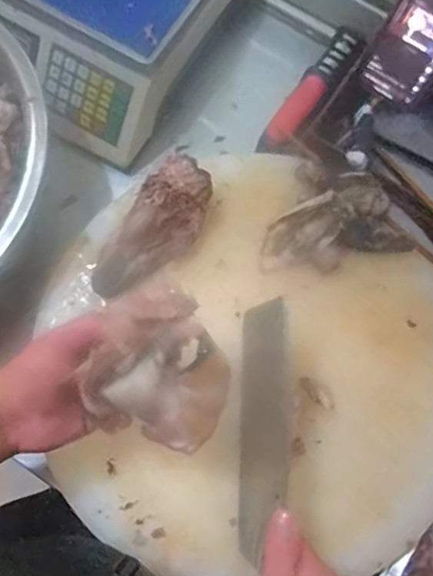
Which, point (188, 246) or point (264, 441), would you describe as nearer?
point (264, 441)

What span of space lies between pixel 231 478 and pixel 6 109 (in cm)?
44.7

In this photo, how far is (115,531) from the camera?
1.524 feet

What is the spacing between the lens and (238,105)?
0.665m

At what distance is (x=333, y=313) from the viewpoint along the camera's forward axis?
0.515 m

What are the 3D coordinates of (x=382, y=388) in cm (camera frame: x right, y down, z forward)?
(16.9, 10.2, 50.0)

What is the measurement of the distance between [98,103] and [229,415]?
386mm

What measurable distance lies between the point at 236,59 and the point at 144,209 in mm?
309

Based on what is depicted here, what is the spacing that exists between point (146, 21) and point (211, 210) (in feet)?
0.731

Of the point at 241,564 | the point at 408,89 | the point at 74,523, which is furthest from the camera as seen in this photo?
the point at 408,89

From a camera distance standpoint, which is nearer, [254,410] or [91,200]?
[254,410]

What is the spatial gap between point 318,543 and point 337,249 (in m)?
0.286

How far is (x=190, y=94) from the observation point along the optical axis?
0.653 m

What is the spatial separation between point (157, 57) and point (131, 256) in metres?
0.226

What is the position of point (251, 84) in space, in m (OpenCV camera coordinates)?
(0.048, -0.276, 0.672)

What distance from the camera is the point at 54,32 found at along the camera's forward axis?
1.881 ft

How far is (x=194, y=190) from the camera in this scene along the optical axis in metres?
0.493

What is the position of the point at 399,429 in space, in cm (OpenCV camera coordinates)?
(18.1, 14.1, 48.6)

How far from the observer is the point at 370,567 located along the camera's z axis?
1.497 feet

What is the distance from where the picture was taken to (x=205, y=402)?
38.2 cm

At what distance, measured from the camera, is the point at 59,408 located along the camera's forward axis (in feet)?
1.211

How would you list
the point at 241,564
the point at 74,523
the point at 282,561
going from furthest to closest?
the point at 241,564, the point at 74,523, the point at 282,561

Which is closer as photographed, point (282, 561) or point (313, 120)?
point (282, 561)
